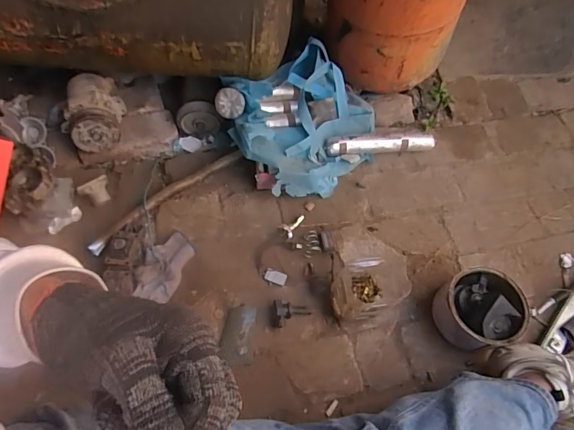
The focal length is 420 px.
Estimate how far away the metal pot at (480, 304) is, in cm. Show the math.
Opposite edges: (431, 310), (530, 310)
Physical size: about 19.1 cm
Apparent size = 530 - 431 = 99 px
Depth = focal length * physical size / apparent size = 420 * 19.1 / 99 = 81.0 cm
